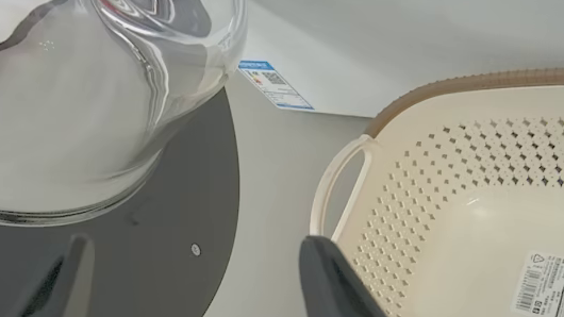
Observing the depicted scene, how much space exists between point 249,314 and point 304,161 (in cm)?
20.6

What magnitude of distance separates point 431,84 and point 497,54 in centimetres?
5.4

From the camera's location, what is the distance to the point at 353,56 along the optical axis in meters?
0.531

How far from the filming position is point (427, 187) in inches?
20.88

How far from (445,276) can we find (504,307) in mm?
57

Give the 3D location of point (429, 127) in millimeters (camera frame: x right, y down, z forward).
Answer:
(126, -27, 494)

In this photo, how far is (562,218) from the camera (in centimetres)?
49.6

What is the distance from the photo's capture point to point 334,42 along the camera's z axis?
1.718 ft

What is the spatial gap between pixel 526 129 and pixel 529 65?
0.059 metres

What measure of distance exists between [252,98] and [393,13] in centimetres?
39.7

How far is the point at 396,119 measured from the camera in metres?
0.483

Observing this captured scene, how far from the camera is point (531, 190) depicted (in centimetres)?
51.4

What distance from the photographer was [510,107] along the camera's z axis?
0.458 m

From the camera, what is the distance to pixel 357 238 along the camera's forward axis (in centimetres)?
47.4

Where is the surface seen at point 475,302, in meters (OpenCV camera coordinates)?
(0.165, 0.127, 0.492)

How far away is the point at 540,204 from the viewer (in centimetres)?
51.0

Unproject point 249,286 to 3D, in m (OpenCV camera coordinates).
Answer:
(-0.040, 0.153, 0.620)

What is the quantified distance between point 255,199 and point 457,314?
11.32 inches
